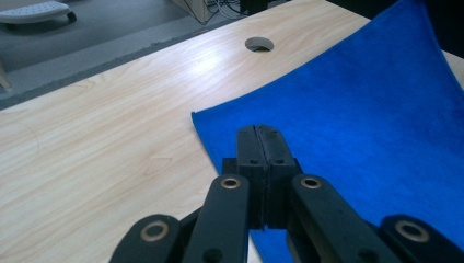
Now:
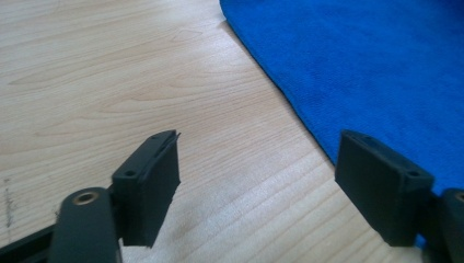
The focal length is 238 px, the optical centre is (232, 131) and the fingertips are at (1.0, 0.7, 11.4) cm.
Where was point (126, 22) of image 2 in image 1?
[102, 158]
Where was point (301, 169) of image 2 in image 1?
out of view
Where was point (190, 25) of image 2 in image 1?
[161, 151]
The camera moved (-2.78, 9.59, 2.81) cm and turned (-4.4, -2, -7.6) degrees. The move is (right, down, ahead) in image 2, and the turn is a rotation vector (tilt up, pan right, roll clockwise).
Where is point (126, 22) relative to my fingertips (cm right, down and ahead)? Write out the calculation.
Same point in image 1: (102, 158)
Lens distortion: small
With the camera's turn undone = (102, 158) rotated by (4.4, 2, 7.6) degrees = (112, 123)
Disparity in y = 123 − 22 = 101 px
Pixels from centre = 123 − 131 = -8 px
Depth = (focal length × move down − pixels from centre × move ahead) / disparity = (238 × 9.59 − (-8) × 2.81) / 101 = (2282.42 − (-22.48)) / 101 = 2304.9 / 101 = 22.8 cm
Right of the camera = (x − centre x) × depth / focal length = (126 − 232) × 22.8 / 238 = -10.2 cm
Down from the camera = (y − centre y) × depth / focal length = (22 − 131) × 22.8 / 238 = -10.4 cm
Offset = (right, down, depth) − fingertips = (-10.2, -10.4, 22.8) − (1.0, 0.7, 11.4) = (-11.2, -11.1, 11.4) cm
Between the fingers? no
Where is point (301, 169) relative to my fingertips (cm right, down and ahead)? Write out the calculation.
Same point in image 1: out of view, so can't triangulate
Depth by eye ≈ 15.6 cm
Right of the camera = (x − centre x) × depth / focal length = (301 − 232) × 15.6 / 238 = 4.5 cm
Down from the camera = (y − centre y) × depth / focal length = (169 − 131) × 15.6 / 238 = 2.5 cm
Offset = (right, down, depth) − fingertips = (4.5, 2.5, 15.6) − (1.0, 0.7, 11.4) = (3.5, 1.8, 4.2) cm
Between the fingers? no
